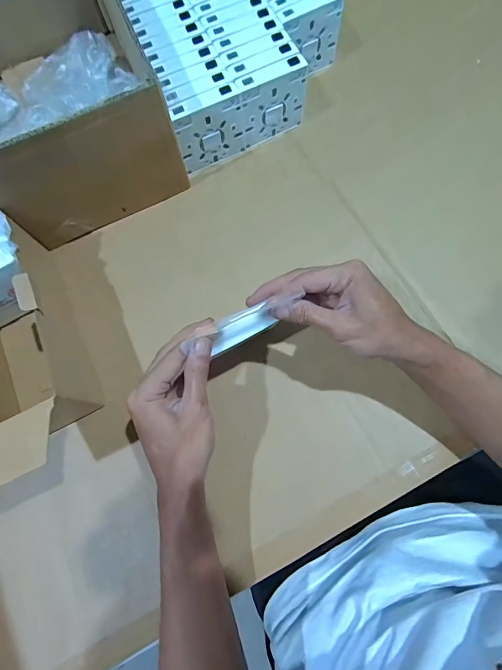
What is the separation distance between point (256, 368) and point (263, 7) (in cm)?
43.7

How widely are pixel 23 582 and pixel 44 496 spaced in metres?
0.081

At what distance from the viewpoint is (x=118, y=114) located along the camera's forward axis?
346mm

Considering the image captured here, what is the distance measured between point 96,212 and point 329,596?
51.6cm

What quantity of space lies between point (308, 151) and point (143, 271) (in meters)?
0.270

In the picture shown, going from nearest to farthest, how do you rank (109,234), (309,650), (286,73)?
(309,650)
(286,73)
(109,234)

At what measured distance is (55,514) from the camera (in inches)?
15.39

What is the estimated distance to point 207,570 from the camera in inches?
11.64

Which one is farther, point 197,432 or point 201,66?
point 201,66

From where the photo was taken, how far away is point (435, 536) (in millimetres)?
387

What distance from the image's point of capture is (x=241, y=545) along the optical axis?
0.355 meters

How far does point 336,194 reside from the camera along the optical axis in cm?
46.7

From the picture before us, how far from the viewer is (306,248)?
0.471 meters

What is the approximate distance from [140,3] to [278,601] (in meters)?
0.746

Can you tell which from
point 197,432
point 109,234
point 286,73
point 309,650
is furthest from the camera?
point 109,234

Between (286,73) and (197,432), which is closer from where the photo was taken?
(197,432)

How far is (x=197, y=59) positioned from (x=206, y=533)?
0.505 metres

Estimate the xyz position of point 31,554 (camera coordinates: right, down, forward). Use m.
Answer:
(-0.228, 0.227, 0.377)

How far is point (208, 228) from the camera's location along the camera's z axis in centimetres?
48.0

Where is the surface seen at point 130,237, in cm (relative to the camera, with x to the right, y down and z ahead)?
(-15.5, -12.5, 46.9)

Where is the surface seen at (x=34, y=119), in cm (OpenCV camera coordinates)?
(-27.9, -27.7, 46.7)

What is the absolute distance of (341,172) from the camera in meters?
0.473

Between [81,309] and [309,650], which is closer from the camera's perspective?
[309,650]
